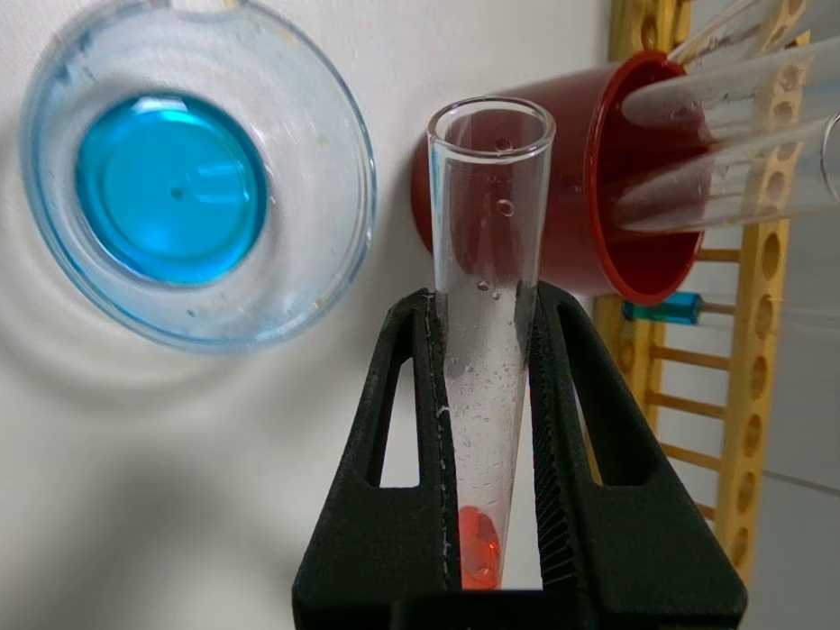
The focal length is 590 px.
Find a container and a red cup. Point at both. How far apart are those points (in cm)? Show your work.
Container: pixel (196, 170), depth ~ 17.8 cm
Red cup: pixel (576, 217), depth ~ 17.5 cm
Gap across the image ~ 11.5 cm
Depth gap = 17.8 - 17.5 = 0.3 cm
Total distance = sqrt(gap across the image**2 + depth gap**2) = sqrt(11.5**2 + 0.3**2) = 11.5 cm
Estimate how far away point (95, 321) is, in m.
0.165
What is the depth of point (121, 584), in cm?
17.8
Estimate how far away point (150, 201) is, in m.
0.170
